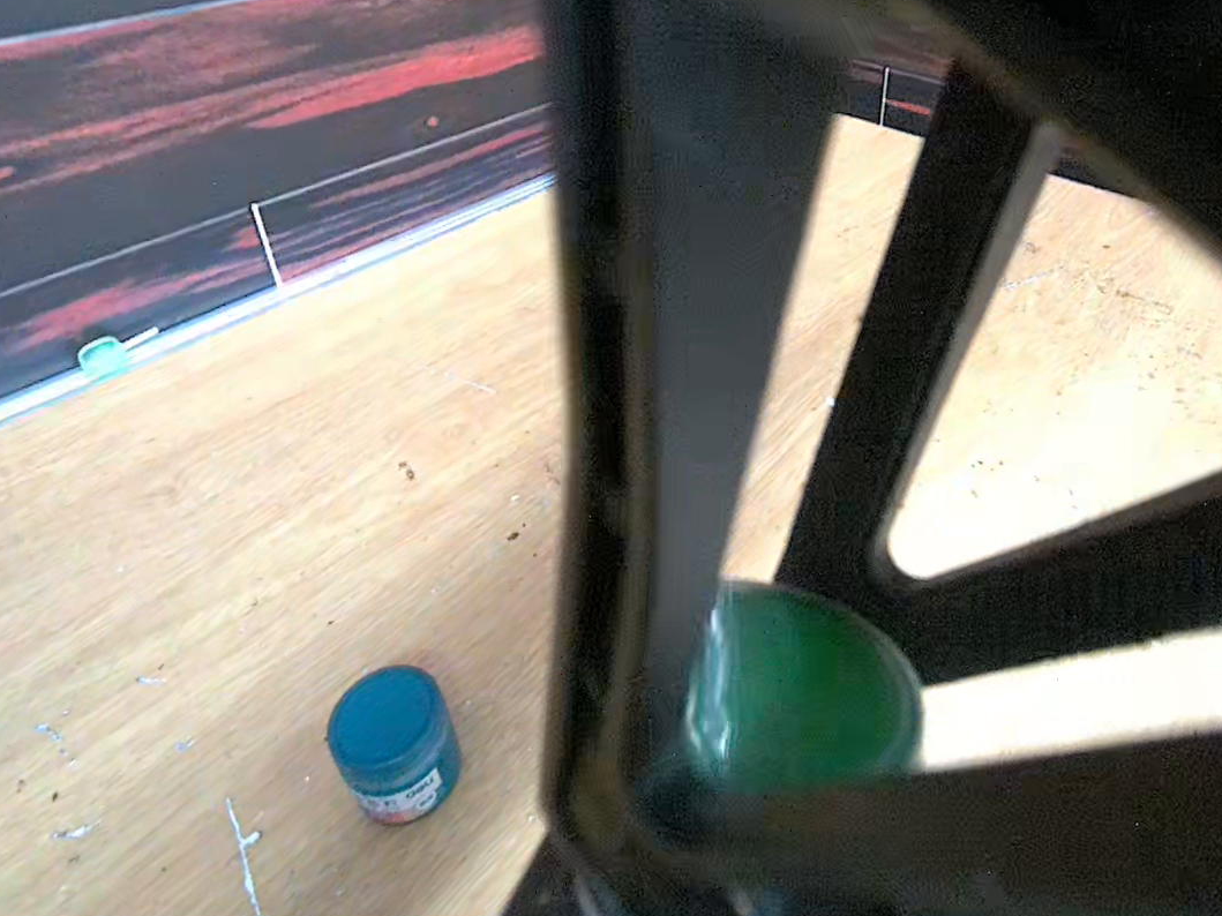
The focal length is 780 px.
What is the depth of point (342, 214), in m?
0.512
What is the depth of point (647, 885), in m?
0.063
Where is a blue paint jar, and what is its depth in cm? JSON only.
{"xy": [394, 742], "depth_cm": 22.6}
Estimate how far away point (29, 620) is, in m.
0.296
